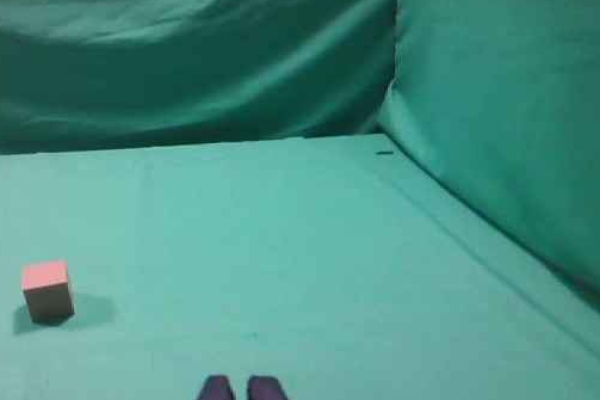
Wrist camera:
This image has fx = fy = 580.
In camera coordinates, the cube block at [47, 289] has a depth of 41.7 centimeters.
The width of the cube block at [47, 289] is 3.1 centimeters.
